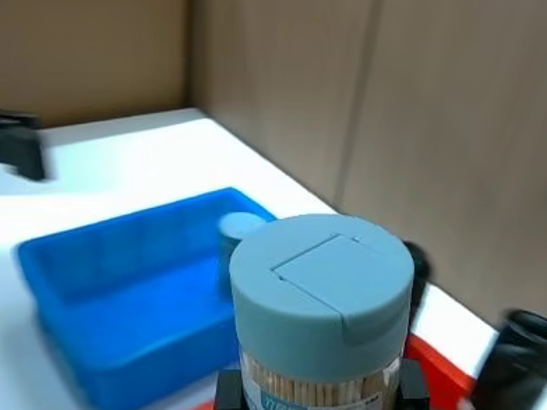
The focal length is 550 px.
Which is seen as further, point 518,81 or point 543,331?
point 518,81

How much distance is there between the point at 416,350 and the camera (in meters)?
0.440

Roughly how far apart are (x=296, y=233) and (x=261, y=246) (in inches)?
0.40

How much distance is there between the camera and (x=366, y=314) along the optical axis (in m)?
0.119

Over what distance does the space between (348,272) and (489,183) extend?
1.511 ft

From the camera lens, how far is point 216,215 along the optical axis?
0.621 m

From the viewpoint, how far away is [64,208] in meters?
0.676

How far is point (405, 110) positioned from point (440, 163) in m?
0.073

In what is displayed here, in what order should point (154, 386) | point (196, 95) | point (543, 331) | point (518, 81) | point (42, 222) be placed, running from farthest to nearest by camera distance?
point (196, 95), point (42, 222), point (518, 81), point (154, 386), point (543, 331)

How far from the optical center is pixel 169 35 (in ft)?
2.970

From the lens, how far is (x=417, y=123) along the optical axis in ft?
1.966

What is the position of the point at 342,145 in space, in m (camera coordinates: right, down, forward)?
(0.090, -0.076, 0.706)

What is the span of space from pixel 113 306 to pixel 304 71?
38.4 cm

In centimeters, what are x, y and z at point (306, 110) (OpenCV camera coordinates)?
(4.5, -12.8, 74.6)

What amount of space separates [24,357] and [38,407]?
56mm

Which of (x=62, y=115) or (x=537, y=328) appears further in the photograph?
(x=62, y=115)

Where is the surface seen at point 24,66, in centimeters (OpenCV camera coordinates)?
(-34.9, -19.5, 79.3)

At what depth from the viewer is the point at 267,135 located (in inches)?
32.75

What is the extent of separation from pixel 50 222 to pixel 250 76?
0.357 metres

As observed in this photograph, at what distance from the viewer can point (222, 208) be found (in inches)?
24.43

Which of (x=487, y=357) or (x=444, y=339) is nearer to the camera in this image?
(x=487, y=357)

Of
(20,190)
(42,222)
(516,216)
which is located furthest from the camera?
(20,190)

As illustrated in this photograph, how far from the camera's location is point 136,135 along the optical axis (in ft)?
2.830
